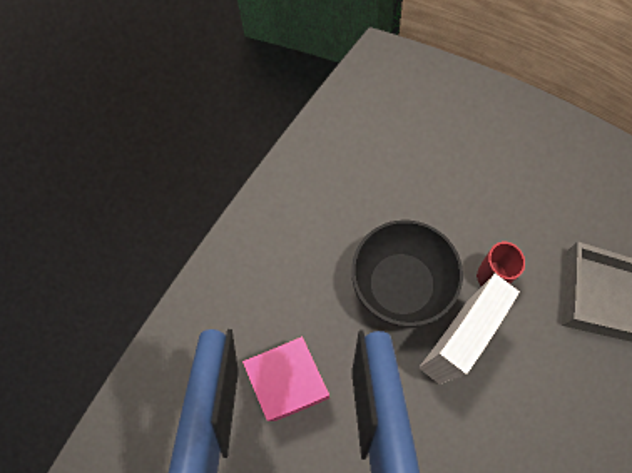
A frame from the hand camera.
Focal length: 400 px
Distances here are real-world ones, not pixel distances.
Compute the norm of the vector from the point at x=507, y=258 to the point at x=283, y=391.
20.3 centimetres

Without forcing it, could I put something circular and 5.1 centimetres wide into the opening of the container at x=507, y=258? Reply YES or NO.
NO

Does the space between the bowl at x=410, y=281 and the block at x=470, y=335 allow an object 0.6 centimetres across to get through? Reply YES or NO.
YES

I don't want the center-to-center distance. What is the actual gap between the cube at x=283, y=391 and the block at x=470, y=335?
7.0 centimetres

